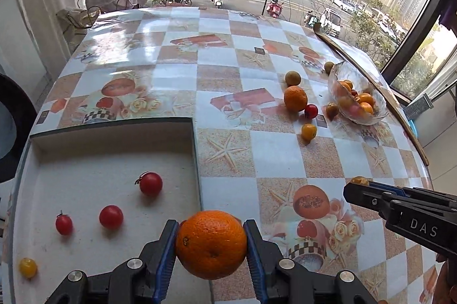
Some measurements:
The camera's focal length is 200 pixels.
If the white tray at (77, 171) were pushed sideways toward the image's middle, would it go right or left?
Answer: right
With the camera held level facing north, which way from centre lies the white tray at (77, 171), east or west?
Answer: west
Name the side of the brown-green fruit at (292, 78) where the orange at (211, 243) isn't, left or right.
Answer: right
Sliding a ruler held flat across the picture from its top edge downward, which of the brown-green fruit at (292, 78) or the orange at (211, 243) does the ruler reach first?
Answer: the brown-green fruit
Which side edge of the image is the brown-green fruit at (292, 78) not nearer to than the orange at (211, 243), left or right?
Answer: left
